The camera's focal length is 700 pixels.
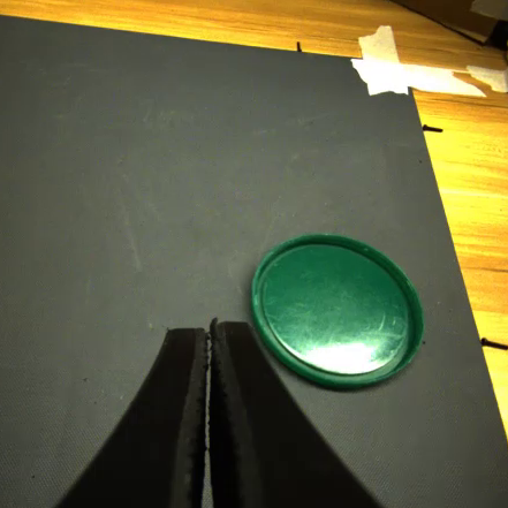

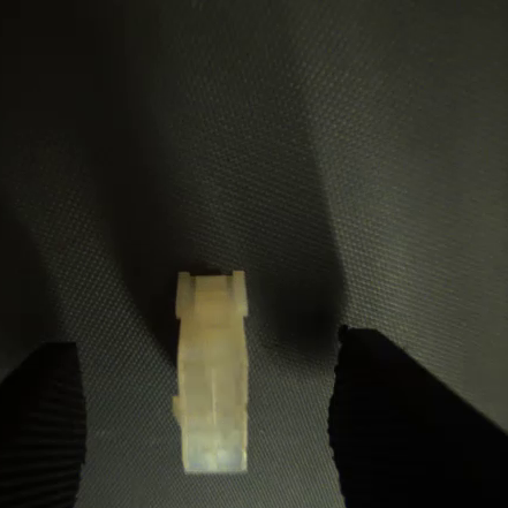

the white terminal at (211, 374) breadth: 0.5 inches.
